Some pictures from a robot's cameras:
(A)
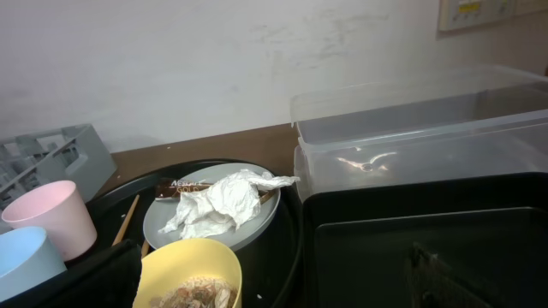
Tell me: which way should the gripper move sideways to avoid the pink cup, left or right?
Right
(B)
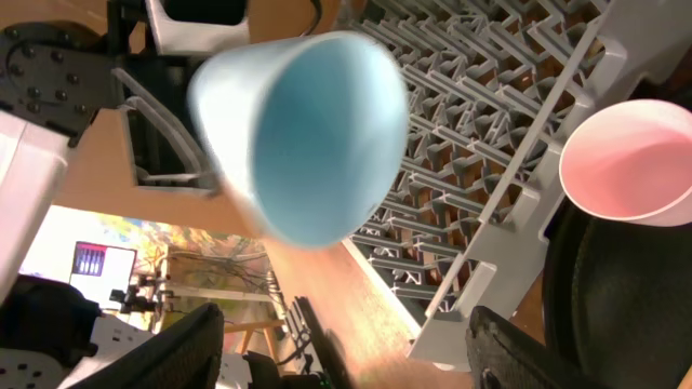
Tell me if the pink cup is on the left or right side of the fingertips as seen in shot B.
Right
